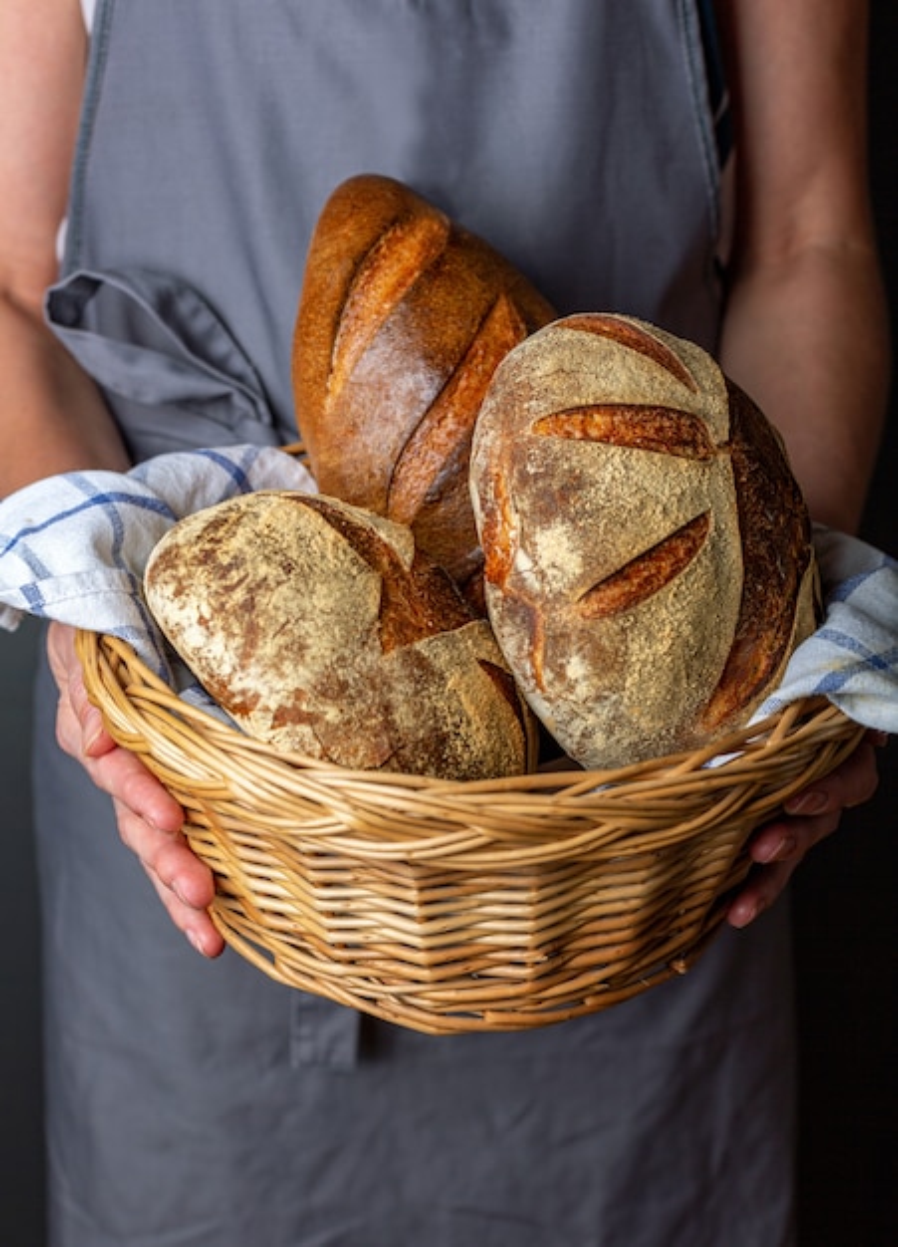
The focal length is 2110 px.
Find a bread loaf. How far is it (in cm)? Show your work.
Pixel: (636, 538)
Edge pixels: (588, 315), (683, 746)
Size in the image = √((683 - 588)² + (746 - 315)²) = 441 px
Actual size ≈ 21.1 cm
Distance from the camera = focal length × actual size / size in the image = 2110 × 21.1 / 441 = 101.0 cm
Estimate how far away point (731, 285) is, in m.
1.40
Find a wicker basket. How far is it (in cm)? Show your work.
Pixel: (466, 859)
Edge pixels: (192, 841), (741, 877)
Size in the image = √((741 - 192)² + (877 - 841)²) = 550 px
Actual size ≈ 25.2 cm
Distance from the camera = focal length × actual size / size in the image = 2110 × 25.2 / 550 = 96.7 cm
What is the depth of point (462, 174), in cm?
124.1
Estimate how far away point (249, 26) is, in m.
1.22
